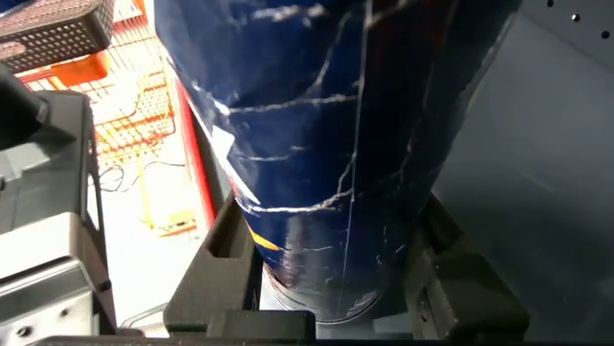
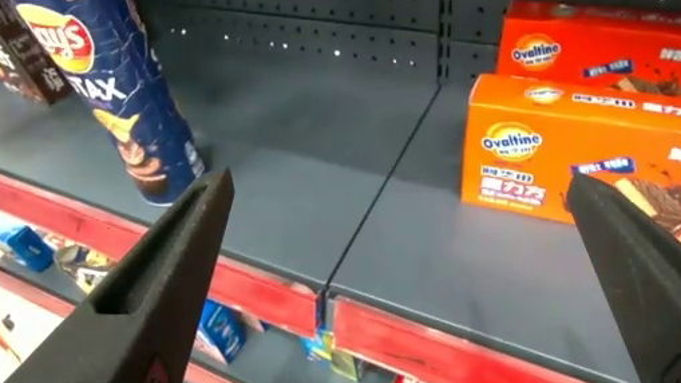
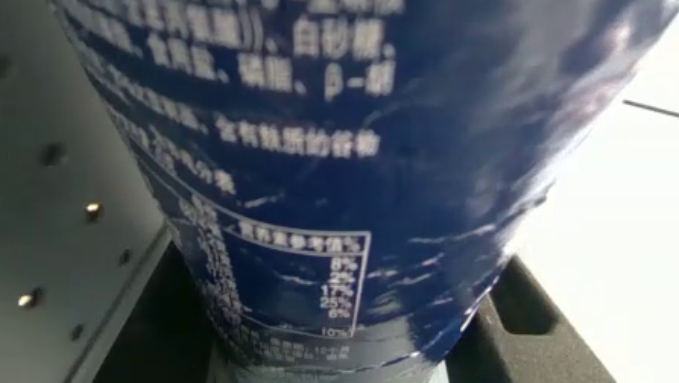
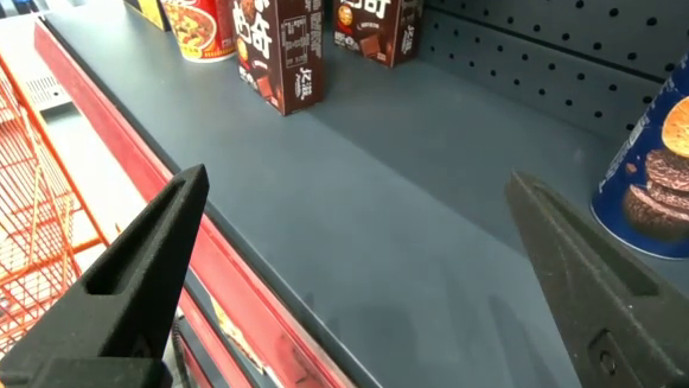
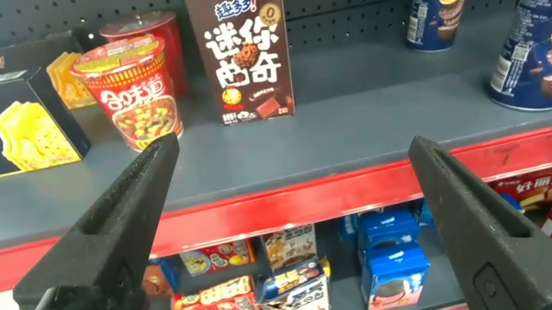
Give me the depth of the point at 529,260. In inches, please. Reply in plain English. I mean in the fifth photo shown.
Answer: The point at 529,260 appears at a camera distance of 2.8 inches.
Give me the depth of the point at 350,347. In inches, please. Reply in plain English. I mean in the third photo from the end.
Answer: The estimated depth of the point at 350,347 from the camera is 2.8 inches.
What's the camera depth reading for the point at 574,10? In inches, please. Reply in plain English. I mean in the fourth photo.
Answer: The estimated depth of the point at 574,10 from the camera is 12.5 inches.
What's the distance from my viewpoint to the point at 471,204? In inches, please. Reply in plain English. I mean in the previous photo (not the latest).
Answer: The range from the camera to the point at 471,204 is 11.2 inches.
